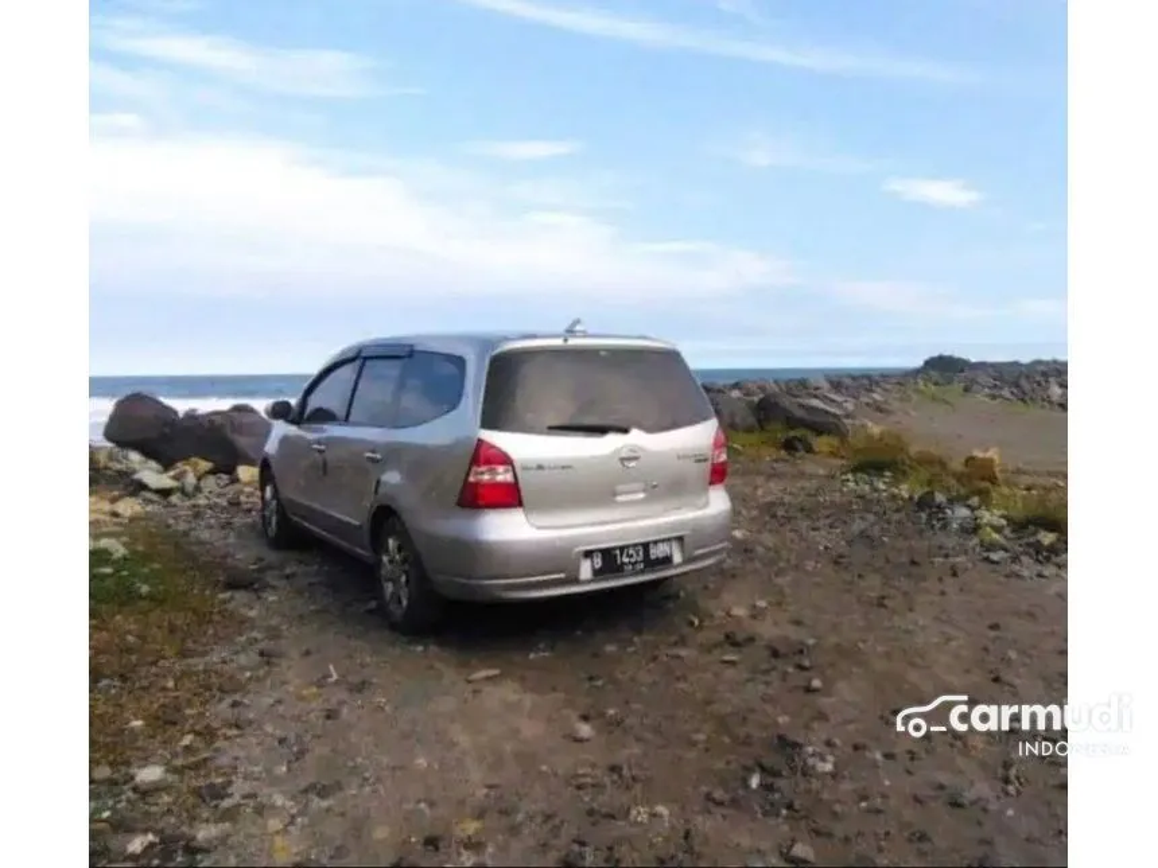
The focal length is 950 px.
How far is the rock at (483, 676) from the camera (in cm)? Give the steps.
Opposite edges: (466, 679), (501, 673)
Actual size ≈ 15.5 cm
Size in pixels = sqrt((501 - 466)^2 + (679 - 673)^2) = 36 px
Depth = focal length * actual size / size in pixels = 950 * 15.5 / 36 = 409.0 cm
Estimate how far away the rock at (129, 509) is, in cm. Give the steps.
Opposite edges: (111, 513), (142, 503)
Actual size ≈ 26.5 cm
Size in pixels = sqrt((142 - 111)^2 + (513 - 503)^2) = 33 px
Depth = focal length * actual size / size in pixels = 950 * 26.5 / 33 = 762.9 cm
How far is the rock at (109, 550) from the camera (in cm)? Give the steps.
Opposite edges: (90, 542), (128, 554)
Actual size ≈ 24.4 cm
Size in pixels = sqrt((128 - 90)^2 + (554 - 542)^2) = 40 px
Depth = focal length * actual size / size in pixels = 950 * 24.4 / 40 = 579.5 cm
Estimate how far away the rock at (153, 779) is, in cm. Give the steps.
Opposite edges: (133, 777), (168, 777)
Actual size ≈ 12.3 cm
Size in pixels = 168 - 133 = 35 px
Depth = focal length * actual size / size in pixels = 950 * 12.3 / 35 = 333.9 cm
